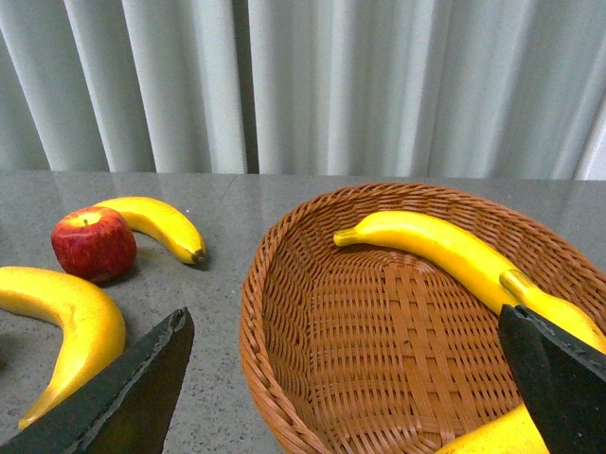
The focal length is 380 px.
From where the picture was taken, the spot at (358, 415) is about nine inches away.
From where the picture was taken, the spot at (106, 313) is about eleven inches away.
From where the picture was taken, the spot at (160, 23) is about twenty-one inches away.
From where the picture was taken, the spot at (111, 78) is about twenty-three inches away.
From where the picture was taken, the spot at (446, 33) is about twenty-one inches away.
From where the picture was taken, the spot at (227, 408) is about ten inches away.
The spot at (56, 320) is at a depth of twelve inches.
